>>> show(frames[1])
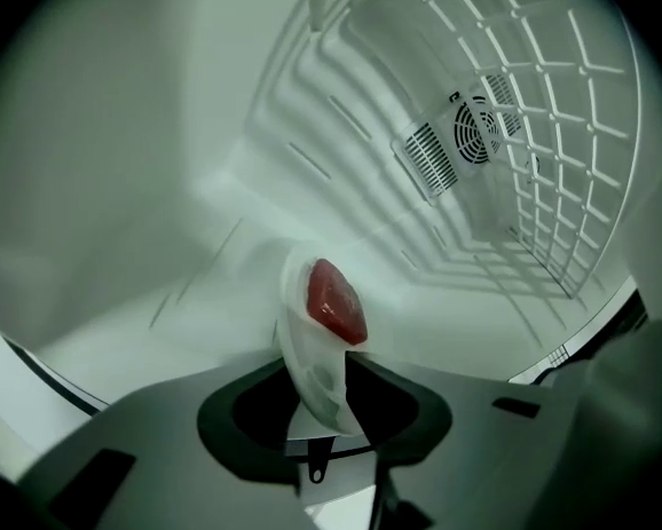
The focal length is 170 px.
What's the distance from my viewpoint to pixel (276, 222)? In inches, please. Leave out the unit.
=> 7.1
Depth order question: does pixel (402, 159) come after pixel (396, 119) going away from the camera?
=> Yep.
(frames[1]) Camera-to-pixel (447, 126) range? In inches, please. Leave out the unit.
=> 5.3
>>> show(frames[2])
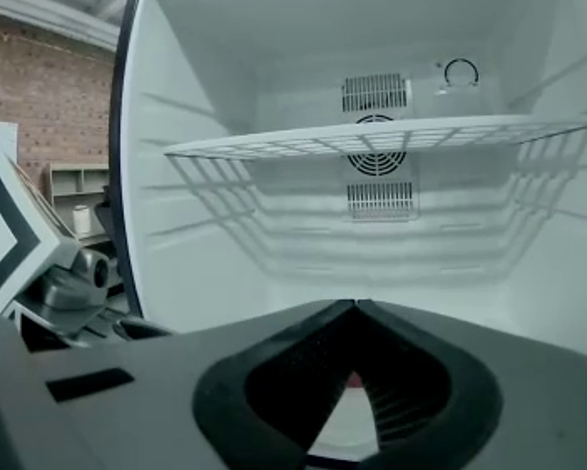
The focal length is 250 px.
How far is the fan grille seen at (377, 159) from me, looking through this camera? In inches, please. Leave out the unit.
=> 11.6
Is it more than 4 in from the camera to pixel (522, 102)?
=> Yep.
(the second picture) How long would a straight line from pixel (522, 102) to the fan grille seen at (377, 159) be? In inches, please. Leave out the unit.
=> 7.3
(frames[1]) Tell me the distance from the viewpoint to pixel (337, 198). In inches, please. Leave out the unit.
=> 7.5
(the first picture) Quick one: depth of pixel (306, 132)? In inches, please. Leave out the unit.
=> 5.5
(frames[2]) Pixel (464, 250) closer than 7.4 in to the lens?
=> Nope.
